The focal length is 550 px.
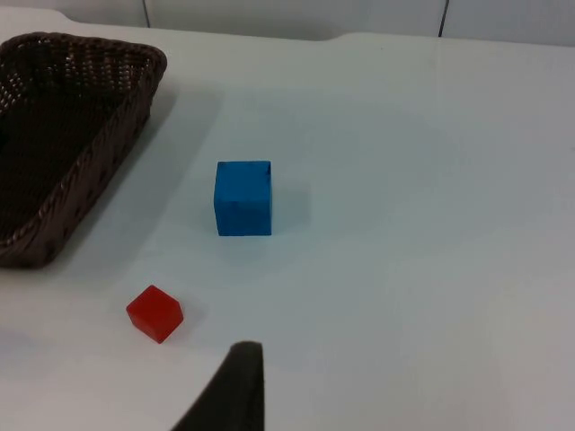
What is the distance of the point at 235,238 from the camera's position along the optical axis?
507 mm

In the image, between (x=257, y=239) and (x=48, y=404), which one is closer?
(x=48, y=404)

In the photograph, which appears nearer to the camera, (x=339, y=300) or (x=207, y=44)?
(x=339, y=300)

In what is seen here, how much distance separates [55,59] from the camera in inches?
24.30

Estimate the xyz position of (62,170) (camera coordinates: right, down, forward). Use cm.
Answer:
(-22.3, -6.1, 54.9)

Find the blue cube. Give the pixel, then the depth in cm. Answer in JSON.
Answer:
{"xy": [243, 198], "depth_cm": 46.9}

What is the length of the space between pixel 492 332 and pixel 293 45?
17.83 inches

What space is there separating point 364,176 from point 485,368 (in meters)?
0.22

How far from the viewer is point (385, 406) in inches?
15.85

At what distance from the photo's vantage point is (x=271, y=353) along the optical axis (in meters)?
0.43

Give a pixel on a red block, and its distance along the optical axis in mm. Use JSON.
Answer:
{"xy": [154, 313], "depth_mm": 425}

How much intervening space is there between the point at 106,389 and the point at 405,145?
0.38 m

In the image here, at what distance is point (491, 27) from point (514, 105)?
0.13 metres

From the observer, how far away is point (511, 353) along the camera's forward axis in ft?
1.41

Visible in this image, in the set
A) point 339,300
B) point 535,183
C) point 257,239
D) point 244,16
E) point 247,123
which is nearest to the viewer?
point 339,300

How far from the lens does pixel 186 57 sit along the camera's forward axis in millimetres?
701

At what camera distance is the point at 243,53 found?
2.319 ft

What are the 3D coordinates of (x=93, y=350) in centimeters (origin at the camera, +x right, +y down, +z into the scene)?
(-15.2, 9.4, 43.4)

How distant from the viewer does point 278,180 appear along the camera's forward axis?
557mm
